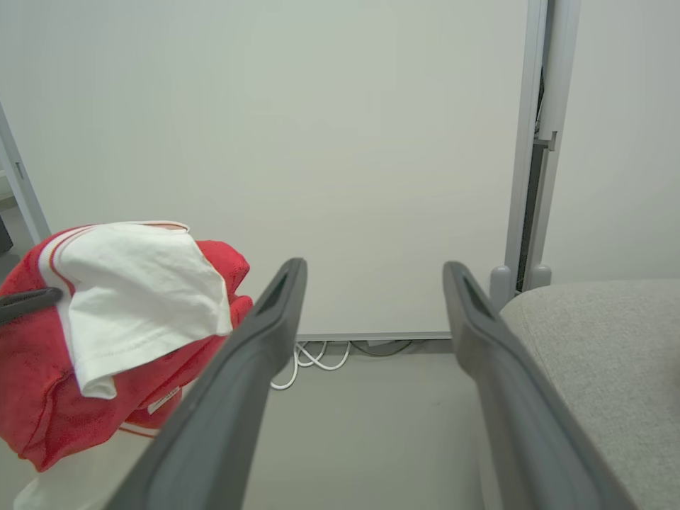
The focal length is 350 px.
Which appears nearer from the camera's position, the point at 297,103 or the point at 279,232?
the point at 297,103

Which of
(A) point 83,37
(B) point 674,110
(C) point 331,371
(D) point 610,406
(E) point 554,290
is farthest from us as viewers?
(C) point 331,371

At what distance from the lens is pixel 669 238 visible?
60.6 centimetres

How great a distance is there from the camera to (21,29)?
0.63m

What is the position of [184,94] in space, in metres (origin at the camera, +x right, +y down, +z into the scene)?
(-0.276, -0.286, 0.638)

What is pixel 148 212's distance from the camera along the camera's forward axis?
29.53 inches

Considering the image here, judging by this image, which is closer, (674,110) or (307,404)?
(674,110)

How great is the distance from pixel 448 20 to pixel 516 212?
14.04 inches

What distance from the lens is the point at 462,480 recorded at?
1.802 feet

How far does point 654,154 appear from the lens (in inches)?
21.58

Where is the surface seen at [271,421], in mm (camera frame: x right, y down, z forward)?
(-138, 337, 713)

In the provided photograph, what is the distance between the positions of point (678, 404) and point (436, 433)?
475 mm

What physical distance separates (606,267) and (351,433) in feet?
2.02

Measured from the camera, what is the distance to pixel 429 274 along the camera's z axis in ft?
2.37

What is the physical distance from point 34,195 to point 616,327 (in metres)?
1.05

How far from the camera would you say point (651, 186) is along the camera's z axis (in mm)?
572

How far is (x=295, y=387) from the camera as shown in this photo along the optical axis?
0.79 m

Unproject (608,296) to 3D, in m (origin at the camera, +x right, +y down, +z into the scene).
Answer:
(0.308, 0.048, 0.364)

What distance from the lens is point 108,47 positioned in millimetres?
622

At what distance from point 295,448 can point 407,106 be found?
65.2 cm

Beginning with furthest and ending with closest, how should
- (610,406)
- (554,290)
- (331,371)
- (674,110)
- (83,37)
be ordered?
(331,371) → (83,37) → (674,110) → (554,290) → (610,406)

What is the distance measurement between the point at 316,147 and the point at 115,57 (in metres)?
0.38

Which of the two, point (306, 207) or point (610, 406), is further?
point (306, 207)
